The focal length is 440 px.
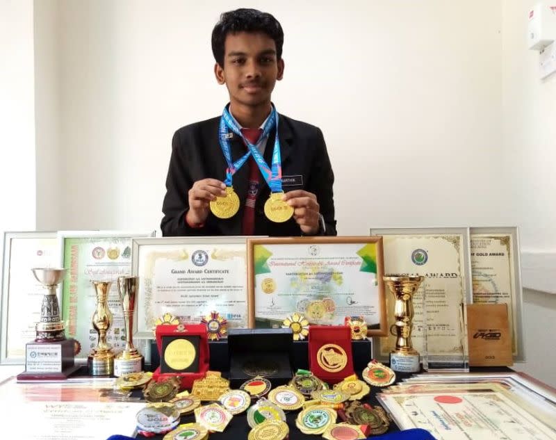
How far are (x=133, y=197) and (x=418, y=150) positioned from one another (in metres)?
1.38

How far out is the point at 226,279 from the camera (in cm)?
104

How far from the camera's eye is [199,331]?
95 centimetres

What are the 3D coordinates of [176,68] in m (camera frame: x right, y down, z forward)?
(-0.48, -0.72, 2.09)

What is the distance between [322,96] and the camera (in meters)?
2.09

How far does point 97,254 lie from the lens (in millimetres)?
1090

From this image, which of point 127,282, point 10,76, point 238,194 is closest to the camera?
point 127,282

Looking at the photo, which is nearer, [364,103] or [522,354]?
[522,354]

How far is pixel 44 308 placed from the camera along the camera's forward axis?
3.25 ft

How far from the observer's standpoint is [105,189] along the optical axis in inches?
83.0

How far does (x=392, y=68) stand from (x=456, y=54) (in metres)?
0.30

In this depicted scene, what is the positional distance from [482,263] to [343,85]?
4.16 feet

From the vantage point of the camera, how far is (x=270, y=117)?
5.09ft

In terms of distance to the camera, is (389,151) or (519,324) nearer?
(519,324)

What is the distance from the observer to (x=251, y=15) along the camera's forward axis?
1.48 meters

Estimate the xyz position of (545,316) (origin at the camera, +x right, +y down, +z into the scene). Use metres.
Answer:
(0.99, 0.36, 1.62)

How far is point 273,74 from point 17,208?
1.25m

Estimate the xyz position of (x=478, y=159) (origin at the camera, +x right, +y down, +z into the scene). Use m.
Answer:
(0.95, -0.29, 2.07)

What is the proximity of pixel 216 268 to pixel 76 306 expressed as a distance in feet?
1.18

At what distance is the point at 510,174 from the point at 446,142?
319 millimetres

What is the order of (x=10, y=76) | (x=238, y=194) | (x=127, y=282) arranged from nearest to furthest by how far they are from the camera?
1. (x=127, y=282)
2. (x=238, y=194)
3. (x=10, y=76)

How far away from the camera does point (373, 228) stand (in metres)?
1.11

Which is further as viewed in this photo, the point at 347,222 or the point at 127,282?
the point at 347,222
